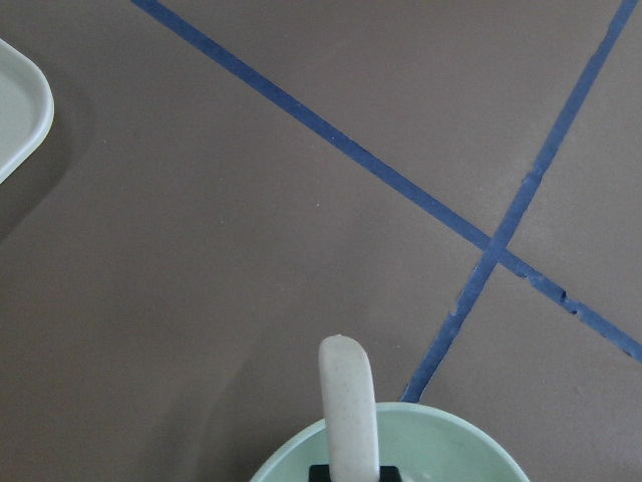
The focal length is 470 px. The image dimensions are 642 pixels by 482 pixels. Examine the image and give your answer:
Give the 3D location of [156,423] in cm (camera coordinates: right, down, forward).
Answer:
(-7.7, 8.4, 21.9)

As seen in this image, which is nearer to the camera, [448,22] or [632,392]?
[632,392]

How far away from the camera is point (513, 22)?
310 mm

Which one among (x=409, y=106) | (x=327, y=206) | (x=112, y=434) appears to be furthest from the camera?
(x=409, y=106)

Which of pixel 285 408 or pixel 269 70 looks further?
pixel 269 70

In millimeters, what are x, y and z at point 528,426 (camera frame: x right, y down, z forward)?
(110, 97, 247)

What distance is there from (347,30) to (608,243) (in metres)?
0.205

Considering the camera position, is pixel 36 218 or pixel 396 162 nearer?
pixel 36 218

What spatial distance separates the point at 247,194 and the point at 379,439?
0.139m

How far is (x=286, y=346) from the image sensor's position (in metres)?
0.237

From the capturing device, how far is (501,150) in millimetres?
285

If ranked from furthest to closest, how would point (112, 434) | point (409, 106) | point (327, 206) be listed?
point (409, 106) → point (327, 206) → point (112, 434)

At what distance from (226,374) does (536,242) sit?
0.189m

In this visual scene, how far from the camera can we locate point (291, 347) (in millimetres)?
237

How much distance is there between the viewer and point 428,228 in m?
0.265

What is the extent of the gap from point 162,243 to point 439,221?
6.00 inches

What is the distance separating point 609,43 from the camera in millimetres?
320

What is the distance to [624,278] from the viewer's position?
0.277 m

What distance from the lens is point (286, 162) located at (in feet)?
0.855

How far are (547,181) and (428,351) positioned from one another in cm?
13.0

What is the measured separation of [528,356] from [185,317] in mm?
185

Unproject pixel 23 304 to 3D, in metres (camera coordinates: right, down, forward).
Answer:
(-0.142, 0.029, 0.222)

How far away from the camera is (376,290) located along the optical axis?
251 millimetres
